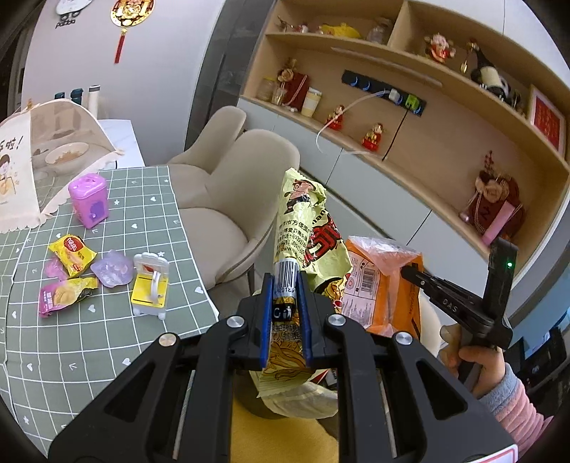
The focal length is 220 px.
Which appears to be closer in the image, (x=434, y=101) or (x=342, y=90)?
(x=434, y=101)

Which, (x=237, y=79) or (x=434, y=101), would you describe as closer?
(x=434, y=101)

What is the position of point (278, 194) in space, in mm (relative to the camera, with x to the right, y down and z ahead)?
(-17, -126, 822)

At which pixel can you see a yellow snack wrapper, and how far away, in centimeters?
[303,228], 13.1 centimeters

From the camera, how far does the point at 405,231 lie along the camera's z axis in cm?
69.0

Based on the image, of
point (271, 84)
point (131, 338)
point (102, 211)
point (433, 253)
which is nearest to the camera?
point (131, 338)

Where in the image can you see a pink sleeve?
[518, 413]

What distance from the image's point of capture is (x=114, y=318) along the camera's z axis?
237mm

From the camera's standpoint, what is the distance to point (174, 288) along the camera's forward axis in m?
0.325

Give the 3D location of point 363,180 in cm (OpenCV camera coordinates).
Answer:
(30.6, -17.6, 77.0)

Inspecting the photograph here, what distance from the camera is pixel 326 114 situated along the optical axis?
44.14 inches

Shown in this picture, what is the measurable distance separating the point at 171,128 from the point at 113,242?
6.284 ft

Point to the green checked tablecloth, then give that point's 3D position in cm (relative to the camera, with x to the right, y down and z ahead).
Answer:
[118,335], at (-24.0, 15.7, 22.2)

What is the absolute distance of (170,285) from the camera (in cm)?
32.8

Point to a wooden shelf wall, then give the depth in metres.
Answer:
[428, 125], 0.747 metres

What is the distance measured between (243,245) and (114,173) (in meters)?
0.617

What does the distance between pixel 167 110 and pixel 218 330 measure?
221.1cm

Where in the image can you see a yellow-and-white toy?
[151,285]

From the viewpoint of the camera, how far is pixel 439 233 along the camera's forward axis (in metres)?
0.594

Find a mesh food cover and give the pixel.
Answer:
[46, 157]

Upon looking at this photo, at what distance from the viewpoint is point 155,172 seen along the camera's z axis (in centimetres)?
56.9

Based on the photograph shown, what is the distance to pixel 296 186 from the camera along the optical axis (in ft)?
0.480

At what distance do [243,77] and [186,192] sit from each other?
32.80 inches
